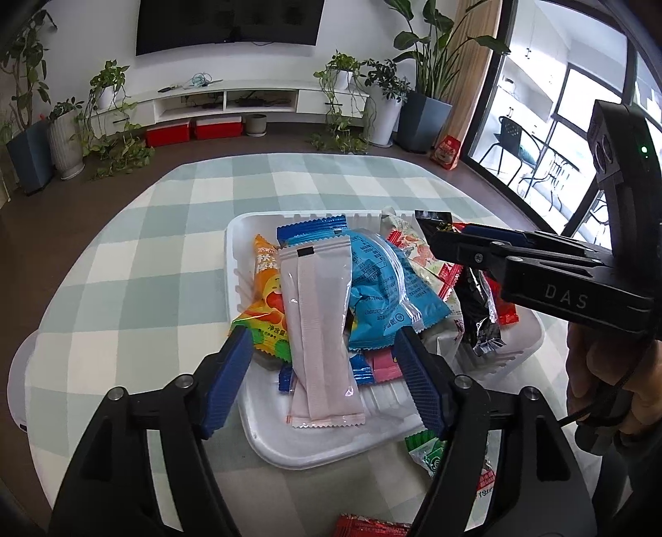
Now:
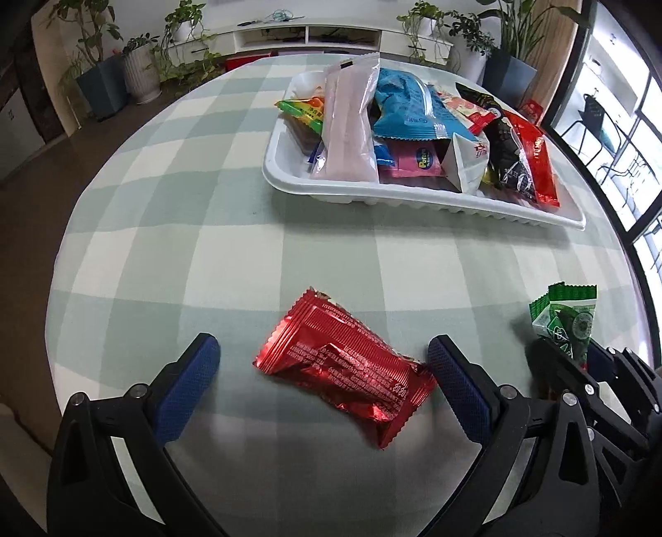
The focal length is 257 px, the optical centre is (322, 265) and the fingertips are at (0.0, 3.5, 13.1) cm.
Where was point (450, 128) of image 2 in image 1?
[425, 309]
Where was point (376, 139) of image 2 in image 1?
[351, 352]
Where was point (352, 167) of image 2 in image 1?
[338, 411]
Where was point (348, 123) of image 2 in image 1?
[326, 360]
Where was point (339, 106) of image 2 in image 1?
[309, 333]
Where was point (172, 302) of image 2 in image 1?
out of view
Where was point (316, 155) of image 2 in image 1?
[288, 382]
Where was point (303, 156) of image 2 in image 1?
[270, 375]
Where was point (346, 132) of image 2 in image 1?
[326, 373]
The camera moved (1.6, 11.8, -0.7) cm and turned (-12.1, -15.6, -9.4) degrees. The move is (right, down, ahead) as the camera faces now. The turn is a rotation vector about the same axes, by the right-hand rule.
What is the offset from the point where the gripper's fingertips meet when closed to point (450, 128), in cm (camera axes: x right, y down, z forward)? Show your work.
Same point in image 1: (425, 309)
Lens distortion: too large to triangulate
Depth ≈ 15.6 cm
Right of the camera ≈ 9.7 cm
Down from the camera ≈ -10.4 cm
Offset = (right, down, depth) - fingertips = (9.7, -10.4, 15.6) - (0.0, 3.5, 13.1) = (9.7, -13.9, 2.5) cm
If I closed now, would that point be between the fingertips? no
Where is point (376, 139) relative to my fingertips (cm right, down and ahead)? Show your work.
Same point in image 1: (351, 352)
Lens distortion: too large to triangulate
Depth ≈ 16.6 cm
Right of the camera ≈ 3.9 cm
Down from the camera ≈ -9.1 cm
Offset = (right, down, depth) - fingertips = (3.9, -9.1, 16.6) - (0.0, 3.5, 13.1) = (3.9, -12.6, 3.5) cm
If I closed now, would that point be between the fingertips? no
